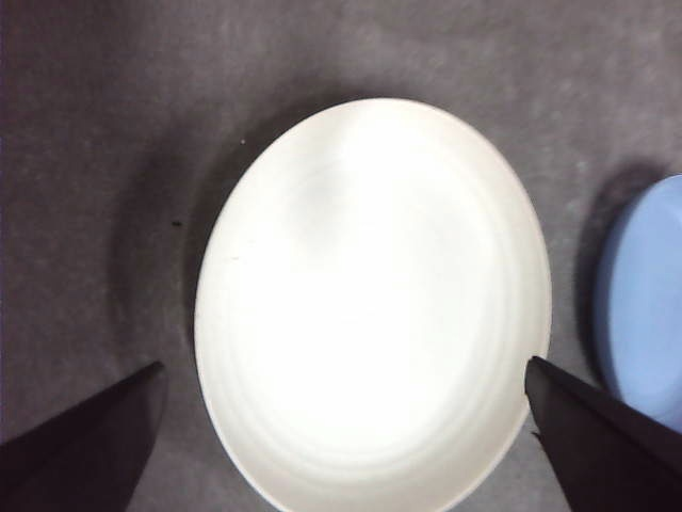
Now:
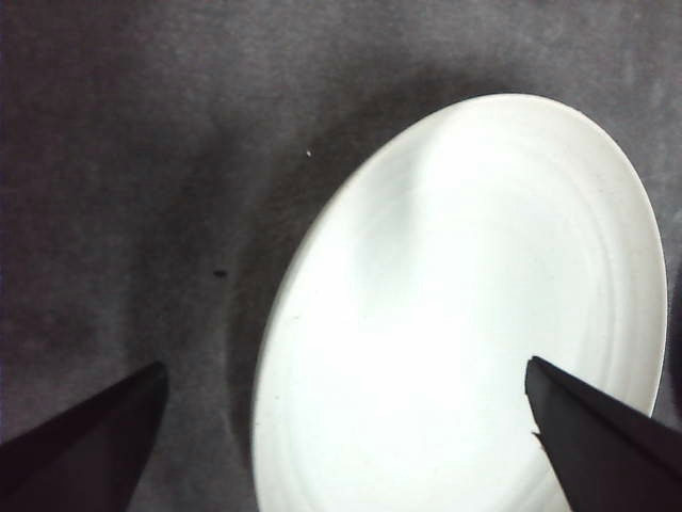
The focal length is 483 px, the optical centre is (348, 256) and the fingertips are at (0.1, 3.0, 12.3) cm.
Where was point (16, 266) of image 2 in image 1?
[32, 208]
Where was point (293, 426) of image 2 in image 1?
[233, 339]
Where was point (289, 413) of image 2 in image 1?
[230, 330]
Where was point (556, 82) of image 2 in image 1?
[444, 97]
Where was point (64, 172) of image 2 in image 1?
[68, 146]
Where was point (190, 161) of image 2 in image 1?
[155, 143]
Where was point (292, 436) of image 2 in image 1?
[232, 347]
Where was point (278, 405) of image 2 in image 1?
[220, 323]
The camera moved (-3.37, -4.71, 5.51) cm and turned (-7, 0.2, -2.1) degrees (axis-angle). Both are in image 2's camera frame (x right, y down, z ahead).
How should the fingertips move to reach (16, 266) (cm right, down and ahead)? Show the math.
In image 1: (32, 208)
Lens distortion: small
Corrected for the turn = (32, 208) rotated by (7, -0.2, 2.1) degrees = (26, 135)
Disparity in y = 135 - 266 = -131 px
Pixels from centre = 135 - 256 = -121 px
Depth = (focal length * move down - pixels from centre * move ahead) / disparity = (483 * (-4.71) - (-121) * 5.51) / (-131) = (-2274.93 - (-666.71)) / (-131) = -1608.22 / (-131) = 12.3 cm
Right of the camera = (x - centre x) * depth / focal length = (16 - 348) * 12.3 / 483 = -8.5 cm
Down from the camera = (y - centre y) * depth / focal length = (266 - 256) * 12.3 / 483 = 0.3 cm
From the fingertips = (right, down, depth) - fingertips = (-8.5, 0.3, 12.3) - (0.1, 3.0, 12.3) = (-8.6, -2.7, 0.0) cm
Between the fingers? no
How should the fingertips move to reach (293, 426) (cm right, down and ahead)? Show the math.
In image 1: (233, 339)
Lens distortion: small
Corrected for the turn = (233, 339) rotated by (7, -0.2, 2.1) degrees = (231, 275)
Disparity in y = 275 - 426 = -151 px
Pixels from centre = 275 - 256 = 19 px
Depth = (focal length * move down - pixels from centre * move ahead) / disparity = (483 * (-4.71) - 19 * 5.51) / (-151) = (-2274.93 - 104.69) / (-151) = -2379.62 / (-151) = 15.8 cm
Right of the camera = (x - centre x) * depth / focal length = (293 - 348) * 15.8 / 483 = -1.8 cm
Down from the camera = (y - centre y) * depth / focal length = (426 - 256) * 15.8 / 483 = 5.6 cm
From the fingertips = (right, down, depth) - fingertips = (-1.8, 5.6, 15.8) - (0.1, 3.0, 12.3) = (-1.9, 2.6, 3.5) cm
Between the fingers? no
